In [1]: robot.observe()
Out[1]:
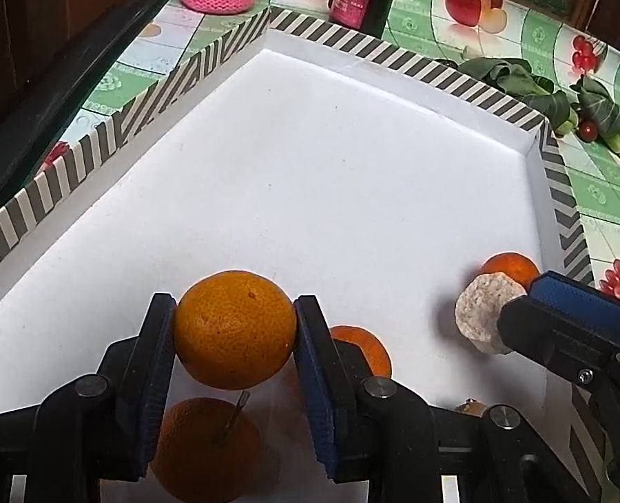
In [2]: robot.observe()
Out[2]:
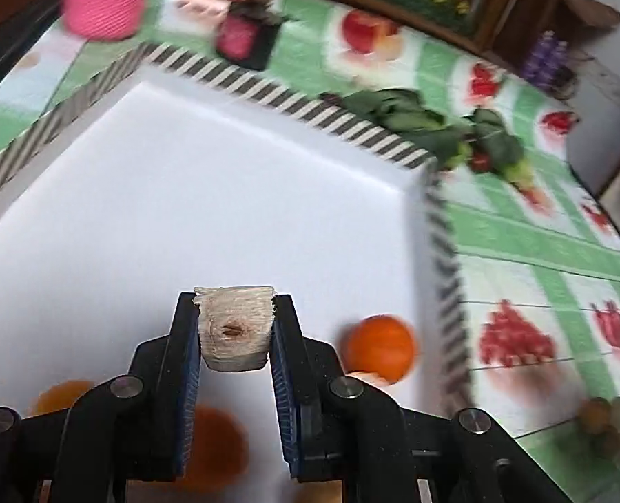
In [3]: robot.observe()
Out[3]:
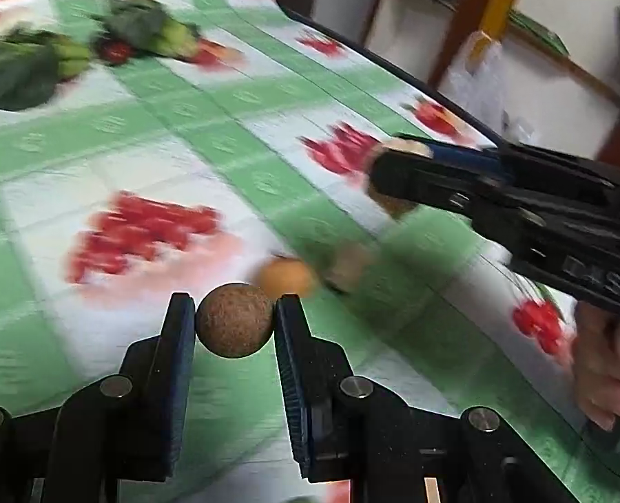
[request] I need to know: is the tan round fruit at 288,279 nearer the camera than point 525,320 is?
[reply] yes
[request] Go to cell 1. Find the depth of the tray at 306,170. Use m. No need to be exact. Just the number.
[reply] 0.22
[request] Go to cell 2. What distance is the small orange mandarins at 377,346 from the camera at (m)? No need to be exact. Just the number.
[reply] 0.18
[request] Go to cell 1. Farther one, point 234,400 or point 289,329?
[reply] point 234,400
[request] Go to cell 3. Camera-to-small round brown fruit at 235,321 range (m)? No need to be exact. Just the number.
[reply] 0.12
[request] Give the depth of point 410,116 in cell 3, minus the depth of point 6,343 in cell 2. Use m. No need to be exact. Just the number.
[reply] 0.32
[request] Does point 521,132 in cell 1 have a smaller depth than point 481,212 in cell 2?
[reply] yes
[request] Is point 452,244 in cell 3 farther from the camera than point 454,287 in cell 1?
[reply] yes
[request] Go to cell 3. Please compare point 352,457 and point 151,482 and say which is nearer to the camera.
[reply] point 352,457
